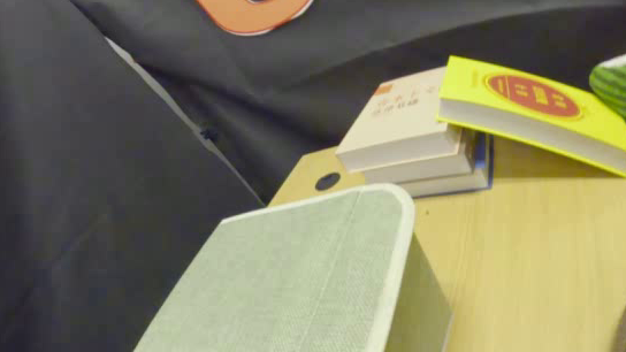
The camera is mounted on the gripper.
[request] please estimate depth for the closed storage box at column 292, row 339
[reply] roughly 18.4 centimetres
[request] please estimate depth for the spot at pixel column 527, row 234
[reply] roughly 38.0 centimetres
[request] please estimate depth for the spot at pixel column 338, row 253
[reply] roughly 23.1 centimetres
